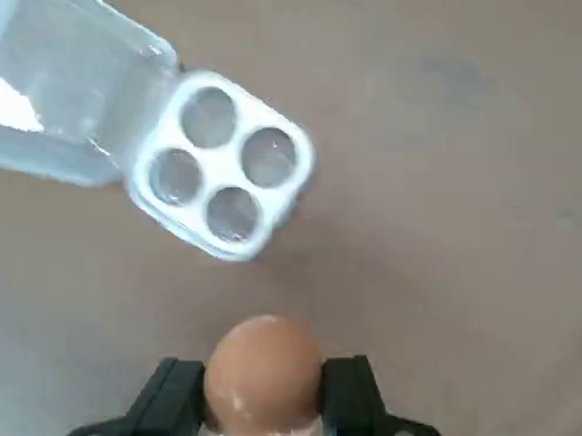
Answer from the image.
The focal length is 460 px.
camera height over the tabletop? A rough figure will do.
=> 13 in
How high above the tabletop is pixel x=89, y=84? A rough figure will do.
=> 2 in
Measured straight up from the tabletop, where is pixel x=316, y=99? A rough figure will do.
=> 0 in
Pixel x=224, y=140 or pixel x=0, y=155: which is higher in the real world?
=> pixel x=0, y=155
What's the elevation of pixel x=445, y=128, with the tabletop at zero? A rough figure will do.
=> 0 in
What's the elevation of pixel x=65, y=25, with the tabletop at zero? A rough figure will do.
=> 3 in
